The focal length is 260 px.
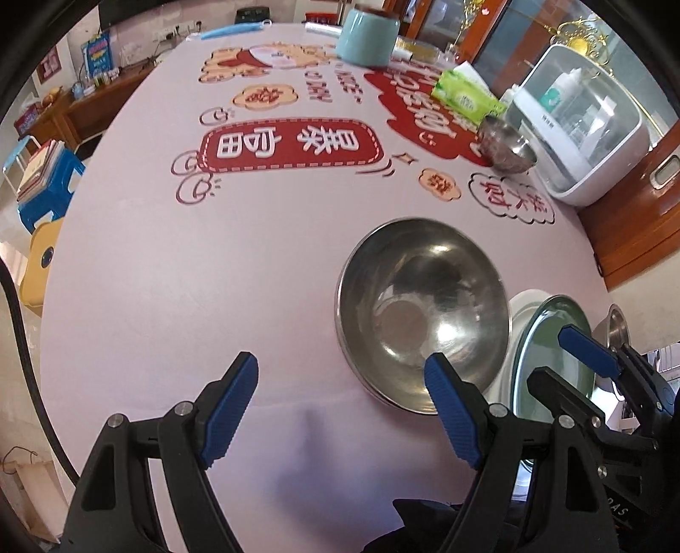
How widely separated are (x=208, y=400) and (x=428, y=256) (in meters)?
0.153

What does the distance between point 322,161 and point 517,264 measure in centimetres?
25.5

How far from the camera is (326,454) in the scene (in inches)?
6.31

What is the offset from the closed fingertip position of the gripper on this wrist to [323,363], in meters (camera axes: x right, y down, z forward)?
(-0.011, 0.019, 0.054)

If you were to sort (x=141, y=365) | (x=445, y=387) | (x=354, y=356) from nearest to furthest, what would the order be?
(x=445, y=387) → (x=354, y=356) → (x=141, y=365)

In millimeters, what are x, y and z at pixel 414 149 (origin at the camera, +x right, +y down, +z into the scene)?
(98, -178, 292)

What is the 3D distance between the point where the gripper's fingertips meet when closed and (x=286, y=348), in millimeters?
65

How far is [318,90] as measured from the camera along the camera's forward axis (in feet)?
1.015

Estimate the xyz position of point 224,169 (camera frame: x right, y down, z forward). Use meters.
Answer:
(-0.115, -0.120, 0.227)

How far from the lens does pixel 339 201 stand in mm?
237

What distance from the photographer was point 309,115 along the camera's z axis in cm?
28.0

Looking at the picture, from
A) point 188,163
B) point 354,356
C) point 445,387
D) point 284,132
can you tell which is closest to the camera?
point 445,387

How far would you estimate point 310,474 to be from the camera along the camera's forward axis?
0.153 meters

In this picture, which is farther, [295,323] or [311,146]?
[311,146]

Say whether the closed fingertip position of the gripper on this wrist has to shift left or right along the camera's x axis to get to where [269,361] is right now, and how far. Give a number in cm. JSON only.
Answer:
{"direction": "left", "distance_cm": 4.9}

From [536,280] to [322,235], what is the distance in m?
0.269

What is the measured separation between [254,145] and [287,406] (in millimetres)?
259

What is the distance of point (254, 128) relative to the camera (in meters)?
0.256

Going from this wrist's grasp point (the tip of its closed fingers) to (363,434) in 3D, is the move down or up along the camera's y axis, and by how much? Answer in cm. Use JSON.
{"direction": "down", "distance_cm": 7.2}

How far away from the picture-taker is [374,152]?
0.274 m

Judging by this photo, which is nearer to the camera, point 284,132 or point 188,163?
point 188,163

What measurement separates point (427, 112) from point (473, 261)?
0.332m

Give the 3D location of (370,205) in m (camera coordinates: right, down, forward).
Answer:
(0.031, -0.080, 0.243)

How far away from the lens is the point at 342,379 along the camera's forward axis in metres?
0.183

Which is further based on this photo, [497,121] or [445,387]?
[497,121]

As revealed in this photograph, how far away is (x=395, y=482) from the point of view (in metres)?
0.159

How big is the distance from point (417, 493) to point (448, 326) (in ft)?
0.464
